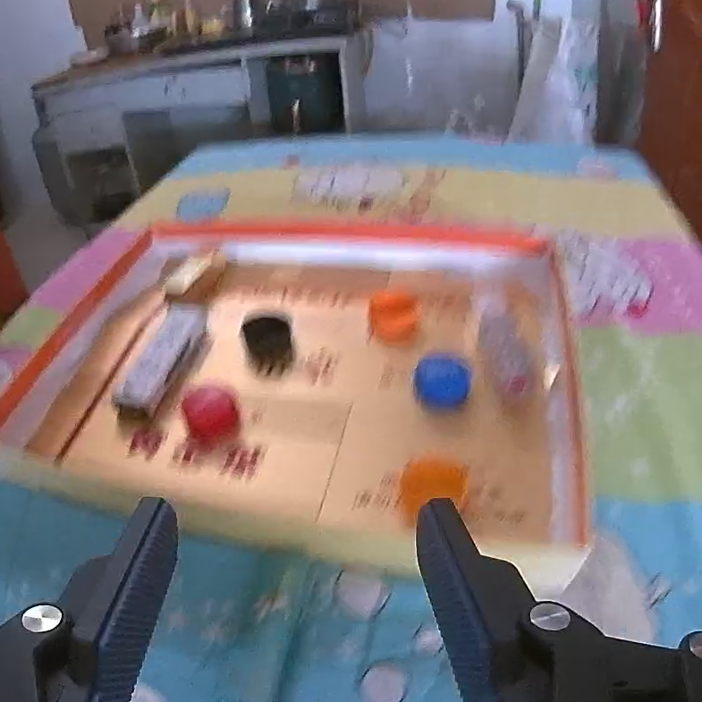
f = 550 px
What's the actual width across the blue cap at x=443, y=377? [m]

I'd estimate 0.030 meters.

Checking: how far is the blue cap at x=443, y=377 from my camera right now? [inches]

That's 10.7 inches.

